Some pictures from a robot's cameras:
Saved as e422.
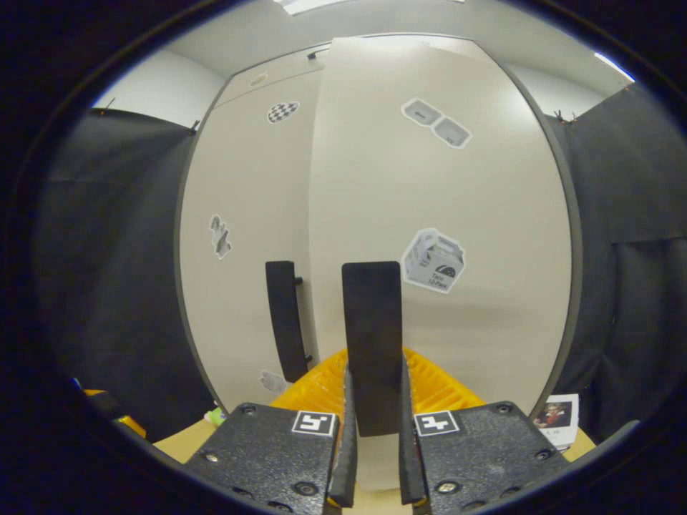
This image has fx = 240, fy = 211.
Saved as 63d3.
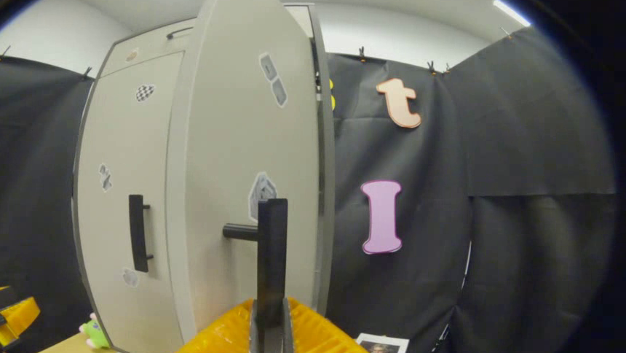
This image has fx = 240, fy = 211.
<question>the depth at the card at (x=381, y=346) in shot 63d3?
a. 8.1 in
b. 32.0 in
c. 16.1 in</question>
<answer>c</answer>
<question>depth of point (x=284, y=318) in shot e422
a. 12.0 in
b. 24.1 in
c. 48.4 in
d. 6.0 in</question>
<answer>d</answer>
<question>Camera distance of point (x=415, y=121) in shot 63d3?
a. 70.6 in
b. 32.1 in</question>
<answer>b</answer>
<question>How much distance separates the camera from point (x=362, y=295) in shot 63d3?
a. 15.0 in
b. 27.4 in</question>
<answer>b</answer>
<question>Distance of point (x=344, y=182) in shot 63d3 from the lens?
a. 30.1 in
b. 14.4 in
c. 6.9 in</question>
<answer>a</answer>
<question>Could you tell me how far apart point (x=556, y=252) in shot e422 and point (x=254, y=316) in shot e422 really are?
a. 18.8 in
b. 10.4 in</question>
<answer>b</answer>
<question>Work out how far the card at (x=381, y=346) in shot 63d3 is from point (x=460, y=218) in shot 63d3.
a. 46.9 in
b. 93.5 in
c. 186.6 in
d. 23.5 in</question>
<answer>d</answer>
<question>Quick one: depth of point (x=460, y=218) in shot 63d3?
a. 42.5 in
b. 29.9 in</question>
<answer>b</answer>
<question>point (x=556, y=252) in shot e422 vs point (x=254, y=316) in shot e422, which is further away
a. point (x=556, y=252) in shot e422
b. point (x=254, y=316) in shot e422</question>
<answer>b</answer>
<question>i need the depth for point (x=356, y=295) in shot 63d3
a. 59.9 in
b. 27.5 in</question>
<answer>b</answer>
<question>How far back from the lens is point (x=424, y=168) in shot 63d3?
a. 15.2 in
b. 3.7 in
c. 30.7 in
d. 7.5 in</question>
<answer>c</answer>
